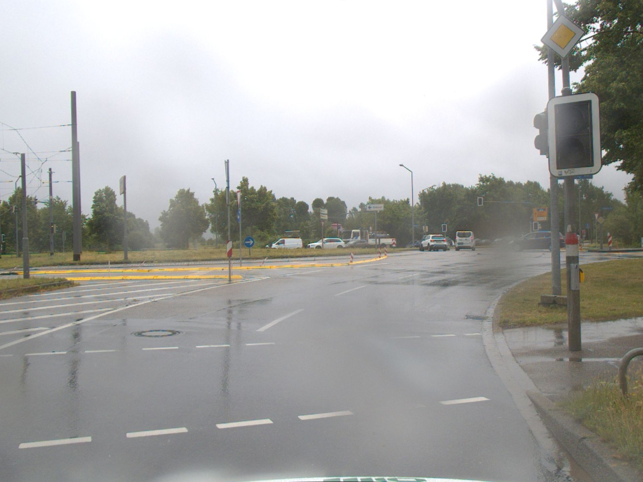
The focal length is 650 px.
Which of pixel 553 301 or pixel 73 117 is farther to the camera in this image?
pixel 73 117

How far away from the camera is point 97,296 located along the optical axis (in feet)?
52.5

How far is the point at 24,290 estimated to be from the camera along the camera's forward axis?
1641 centimetres

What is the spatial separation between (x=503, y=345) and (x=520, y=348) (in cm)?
48

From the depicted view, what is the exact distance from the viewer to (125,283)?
20.1m

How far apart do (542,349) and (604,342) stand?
0.95 metres

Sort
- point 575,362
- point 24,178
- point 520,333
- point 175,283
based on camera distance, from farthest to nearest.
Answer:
point 175,283, point 24,178, point 520,333, point 575,362

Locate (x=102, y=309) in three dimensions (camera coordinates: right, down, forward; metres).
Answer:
(-4.46, 1.33, 13.38)

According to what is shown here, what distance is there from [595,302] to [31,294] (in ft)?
43.9

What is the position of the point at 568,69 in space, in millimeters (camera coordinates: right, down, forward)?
(3257, -2150, 8439)

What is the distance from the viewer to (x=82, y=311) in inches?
506

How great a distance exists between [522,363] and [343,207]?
3816cm

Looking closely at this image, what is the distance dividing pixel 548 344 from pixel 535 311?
3379mm

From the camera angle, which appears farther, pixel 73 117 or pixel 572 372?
pixel 73 117

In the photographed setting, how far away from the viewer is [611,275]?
20.2 meters

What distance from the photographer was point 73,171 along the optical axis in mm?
34605

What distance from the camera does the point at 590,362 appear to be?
7.59m

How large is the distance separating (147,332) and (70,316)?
122 inches

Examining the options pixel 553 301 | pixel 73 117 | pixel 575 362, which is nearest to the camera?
pixel 575 362

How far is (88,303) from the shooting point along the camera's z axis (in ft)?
46.9

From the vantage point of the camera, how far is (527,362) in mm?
7827

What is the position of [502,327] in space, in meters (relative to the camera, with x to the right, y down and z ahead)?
(3.00, 1.37, 10.70)

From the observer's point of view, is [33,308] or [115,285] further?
[115,285]
